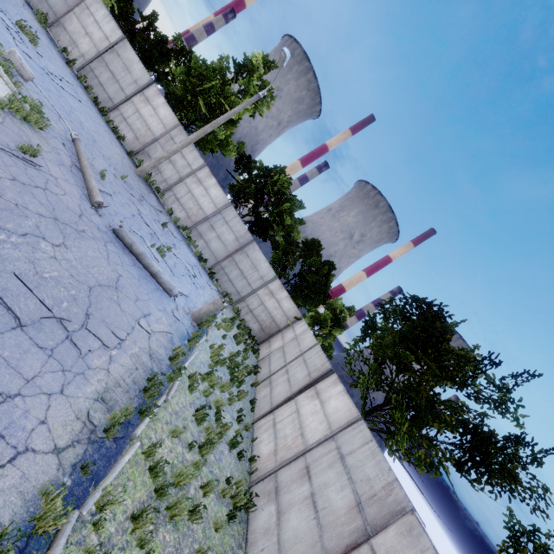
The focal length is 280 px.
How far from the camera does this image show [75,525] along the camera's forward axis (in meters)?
3.57

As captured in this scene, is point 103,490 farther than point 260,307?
No

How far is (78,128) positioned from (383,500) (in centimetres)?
1644

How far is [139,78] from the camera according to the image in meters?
17.2

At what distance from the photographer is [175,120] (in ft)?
57.8

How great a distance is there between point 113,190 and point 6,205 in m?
6.40

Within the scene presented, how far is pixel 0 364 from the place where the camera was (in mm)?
3846

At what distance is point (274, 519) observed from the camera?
21.1 ft

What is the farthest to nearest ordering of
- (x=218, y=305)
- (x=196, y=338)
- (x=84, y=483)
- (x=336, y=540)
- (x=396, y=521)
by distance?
(x=218, y=305)
(x=196, y=338)
(x=336, y=540)
(x=396, y=521)
(x=84, y=483)

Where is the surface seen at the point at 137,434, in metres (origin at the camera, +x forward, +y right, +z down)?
(5.12, -2.58, 2.90)

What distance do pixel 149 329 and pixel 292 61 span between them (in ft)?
316

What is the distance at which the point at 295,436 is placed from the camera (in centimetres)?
861

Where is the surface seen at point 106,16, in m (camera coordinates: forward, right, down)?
(16.66, -10.23, -15.64)

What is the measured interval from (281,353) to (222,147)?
15.9 meters

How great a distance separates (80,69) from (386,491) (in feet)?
82.2

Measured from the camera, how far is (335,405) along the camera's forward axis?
29.0ft

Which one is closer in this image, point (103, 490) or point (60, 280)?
point (103, 490)

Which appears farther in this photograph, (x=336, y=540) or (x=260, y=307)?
(x=260, y=307)

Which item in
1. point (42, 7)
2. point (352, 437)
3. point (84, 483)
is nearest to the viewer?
point (84, 483)

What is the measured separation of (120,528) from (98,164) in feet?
40.9

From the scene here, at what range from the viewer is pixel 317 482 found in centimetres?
669

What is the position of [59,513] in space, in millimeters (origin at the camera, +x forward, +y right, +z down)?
(3186, -2504, 2723)

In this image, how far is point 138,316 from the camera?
7742mm
